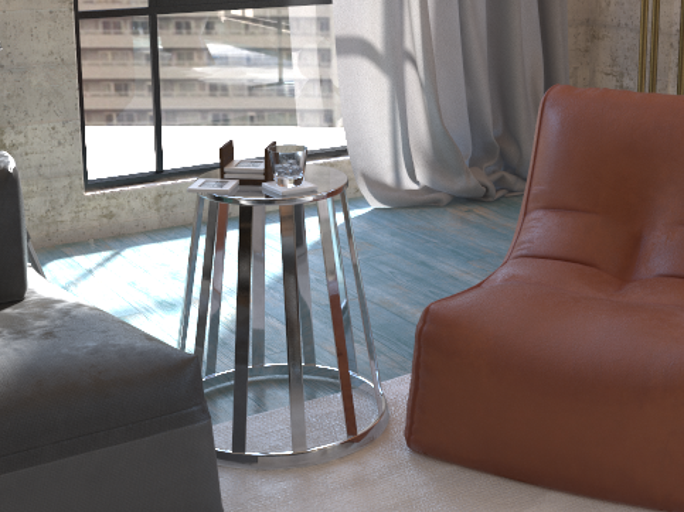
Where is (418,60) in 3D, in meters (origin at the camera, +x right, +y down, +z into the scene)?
(0.30, -0.76, 4.85)

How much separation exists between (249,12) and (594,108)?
1.99 meters

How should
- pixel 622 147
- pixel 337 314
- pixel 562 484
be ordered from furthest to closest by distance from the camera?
pixel 622 147 > pixel 337 314 > pixel 562 484

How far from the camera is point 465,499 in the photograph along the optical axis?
8.95 feet

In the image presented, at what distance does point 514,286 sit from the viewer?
297 cm

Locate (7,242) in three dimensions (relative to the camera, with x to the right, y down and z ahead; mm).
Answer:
(-742, -33, 2877)

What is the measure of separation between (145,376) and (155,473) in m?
0.19

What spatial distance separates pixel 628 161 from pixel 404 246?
1.49 m

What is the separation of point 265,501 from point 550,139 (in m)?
1.18

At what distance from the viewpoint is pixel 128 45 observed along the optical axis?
15.2 feet

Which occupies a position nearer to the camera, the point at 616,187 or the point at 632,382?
the point at 632,382

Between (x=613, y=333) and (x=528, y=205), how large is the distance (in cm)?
66

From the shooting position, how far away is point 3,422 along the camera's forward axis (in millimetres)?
2417

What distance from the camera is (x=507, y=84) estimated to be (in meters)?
5.07

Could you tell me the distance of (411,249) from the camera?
4.49 m

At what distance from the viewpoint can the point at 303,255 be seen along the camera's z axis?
324 cm

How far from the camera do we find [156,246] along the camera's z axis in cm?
457

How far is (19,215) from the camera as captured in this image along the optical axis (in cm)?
289

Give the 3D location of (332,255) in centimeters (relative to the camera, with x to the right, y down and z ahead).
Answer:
(-2, 0, 289)

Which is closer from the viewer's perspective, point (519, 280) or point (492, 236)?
point (519, 280)

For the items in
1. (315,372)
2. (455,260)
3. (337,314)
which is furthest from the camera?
(455,260)

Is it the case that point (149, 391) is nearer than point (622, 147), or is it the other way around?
point (149, 391)

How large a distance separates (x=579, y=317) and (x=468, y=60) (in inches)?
93.9
